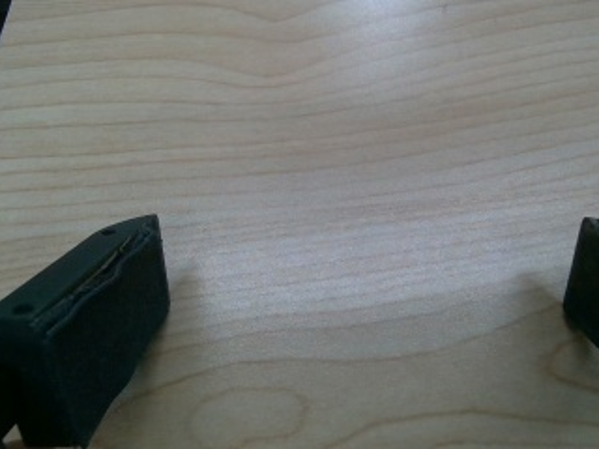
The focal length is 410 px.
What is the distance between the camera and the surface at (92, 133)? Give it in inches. roughly 5.4 in
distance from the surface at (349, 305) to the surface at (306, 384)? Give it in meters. roughly 0.022 m
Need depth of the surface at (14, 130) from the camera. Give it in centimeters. roughly 14.0 cm
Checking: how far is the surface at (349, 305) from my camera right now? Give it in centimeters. roughly 10.7 cm
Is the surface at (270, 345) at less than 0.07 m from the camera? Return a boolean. false
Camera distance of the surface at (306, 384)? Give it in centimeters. roughly 9.9 cm
